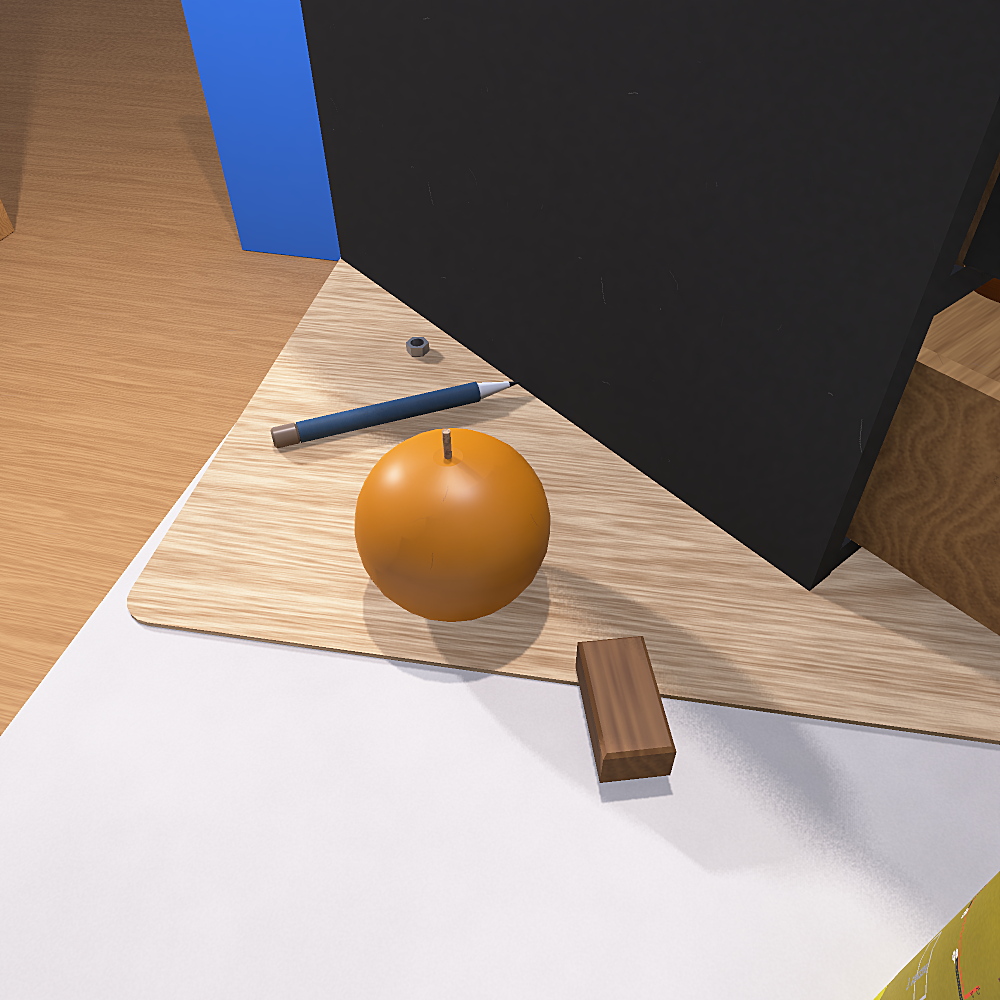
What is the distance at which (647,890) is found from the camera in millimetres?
223

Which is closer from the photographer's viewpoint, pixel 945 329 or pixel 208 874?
pixel 208 874

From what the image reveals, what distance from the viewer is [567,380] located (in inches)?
13.81

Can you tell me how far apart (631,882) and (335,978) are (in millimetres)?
80

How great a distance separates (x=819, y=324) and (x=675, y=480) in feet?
0.320

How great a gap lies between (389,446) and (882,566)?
0.648 ft

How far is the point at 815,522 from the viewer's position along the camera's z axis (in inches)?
10.87

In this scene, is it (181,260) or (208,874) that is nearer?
(208,874)

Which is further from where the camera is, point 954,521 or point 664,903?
point 954,521

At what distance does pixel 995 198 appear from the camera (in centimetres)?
20.5

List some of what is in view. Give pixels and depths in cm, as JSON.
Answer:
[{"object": "pen", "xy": [384, 412], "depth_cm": 35.7}]

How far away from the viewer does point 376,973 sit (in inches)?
8.24

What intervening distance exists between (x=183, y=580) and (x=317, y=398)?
11.2 cm

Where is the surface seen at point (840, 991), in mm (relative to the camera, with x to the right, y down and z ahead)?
(84, 121, 205)

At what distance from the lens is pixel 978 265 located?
0.707 ft

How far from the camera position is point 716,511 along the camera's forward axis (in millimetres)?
313

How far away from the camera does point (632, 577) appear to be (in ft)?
0.981

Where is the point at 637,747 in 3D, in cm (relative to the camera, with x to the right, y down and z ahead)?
(3.9, 6.9, 23.3)
